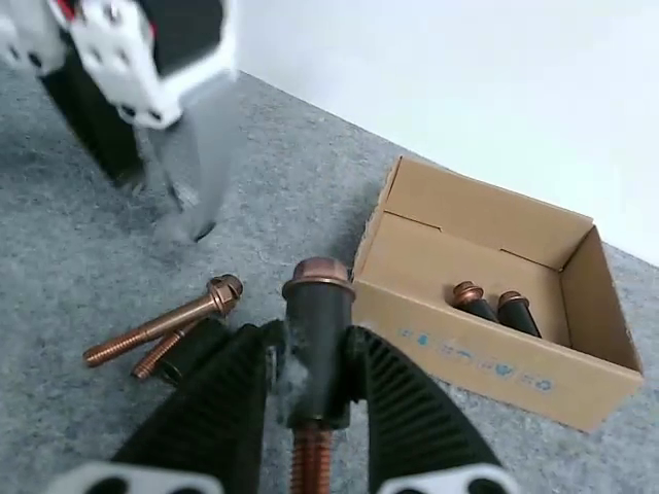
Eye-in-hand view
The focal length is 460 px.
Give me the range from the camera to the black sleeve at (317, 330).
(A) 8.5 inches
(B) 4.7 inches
B

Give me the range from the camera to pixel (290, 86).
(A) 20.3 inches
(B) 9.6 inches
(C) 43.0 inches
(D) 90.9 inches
A

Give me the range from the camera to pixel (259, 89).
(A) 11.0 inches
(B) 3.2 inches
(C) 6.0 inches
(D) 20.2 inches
D

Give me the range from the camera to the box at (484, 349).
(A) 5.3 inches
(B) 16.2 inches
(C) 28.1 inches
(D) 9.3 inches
D

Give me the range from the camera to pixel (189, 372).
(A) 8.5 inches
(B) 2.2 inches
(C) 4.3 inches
A

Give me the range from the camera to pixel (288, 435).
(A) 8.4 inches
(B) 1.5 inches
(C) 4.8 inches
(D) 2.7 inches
A

